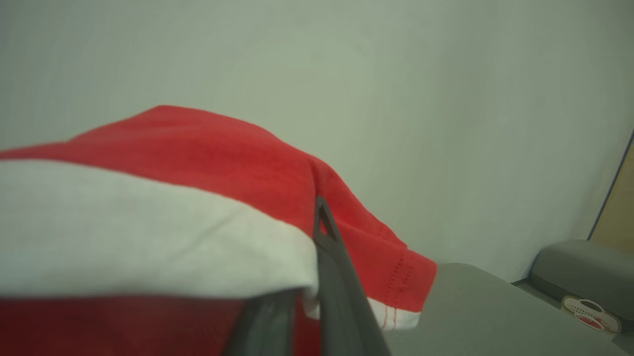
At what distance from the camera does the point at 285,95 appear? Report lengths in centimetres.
40.3 centimetres
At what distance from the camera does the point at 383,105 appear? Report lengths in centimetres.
47.8 centimetres
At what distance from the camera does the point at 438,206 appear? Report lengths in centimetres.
62.1 centimetres
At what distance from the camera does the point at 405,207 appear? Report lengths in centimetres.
58.3 centimetres
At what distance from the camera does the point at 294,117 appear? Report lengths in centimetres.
42.2 centimetres
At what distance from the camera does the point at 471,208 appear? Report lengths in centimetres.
67.1 centimetres
